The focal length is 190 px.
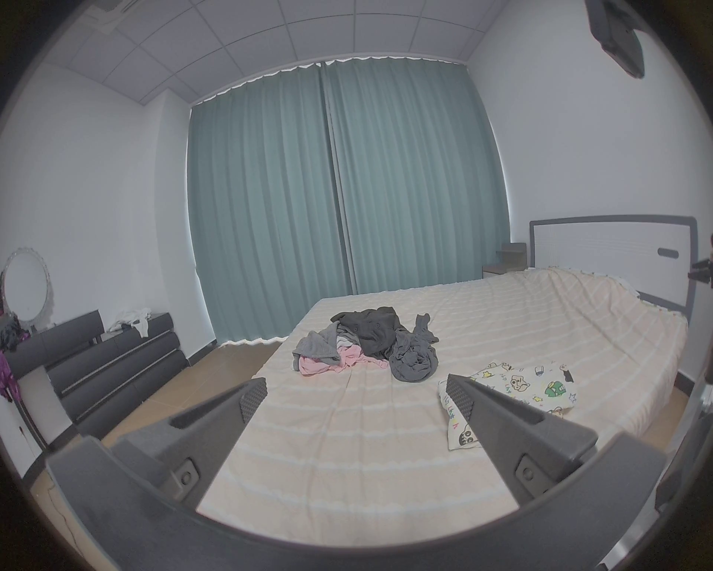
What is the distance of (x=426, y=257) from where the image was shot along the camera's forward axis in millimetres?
1729

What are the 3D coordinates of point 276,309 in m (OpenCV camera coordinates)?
(-0.791, 0.231, 1.816)

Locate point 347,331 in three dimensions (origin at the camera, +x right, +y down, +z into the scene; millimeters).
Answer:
(-34, 163, 683)

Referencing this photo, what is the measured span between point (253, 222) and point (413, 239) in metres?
1.517

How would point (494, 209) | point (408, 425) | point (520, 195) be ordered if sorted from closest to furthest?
1. point (408, 425)
2. point (520, 195)
3. point (494, 209)

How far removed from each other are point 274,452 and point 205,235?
2.103m

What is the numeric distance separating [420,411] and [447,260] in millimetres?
1630

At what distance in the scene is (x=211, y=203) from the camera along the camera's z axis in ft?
5.156

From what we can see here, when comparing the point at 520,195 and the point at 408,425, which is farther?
the point at 520,195

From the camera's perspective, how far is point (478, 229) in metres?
1.699

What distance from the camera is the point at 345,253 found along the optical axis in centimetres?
169.9

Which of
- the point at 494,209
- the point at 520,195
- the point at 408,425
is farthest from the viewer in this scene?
the point at 494,209

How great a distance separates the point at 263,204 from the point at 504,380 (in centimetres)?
201.0

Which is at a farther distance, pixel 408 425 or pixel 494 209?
pixel 494 209

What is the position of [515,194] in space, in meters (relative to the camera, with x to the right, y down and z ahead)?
(1.588, -0.910, 1.454)

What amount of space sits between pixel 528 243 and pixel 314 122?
2.326 meters

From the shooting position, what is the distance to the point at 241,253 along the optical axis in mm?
1698

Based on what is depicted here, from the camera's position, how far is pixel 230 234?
5.421ft

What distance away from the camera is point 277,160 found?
1524 millimetres

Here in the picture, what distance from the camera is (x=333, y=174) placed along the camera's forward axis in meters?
1.558

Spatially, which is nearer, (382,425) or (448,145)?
(382,425)

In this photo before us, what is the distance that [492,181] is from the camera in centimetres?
159.5

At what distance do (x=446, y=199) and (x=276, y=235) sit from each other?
1632 mm
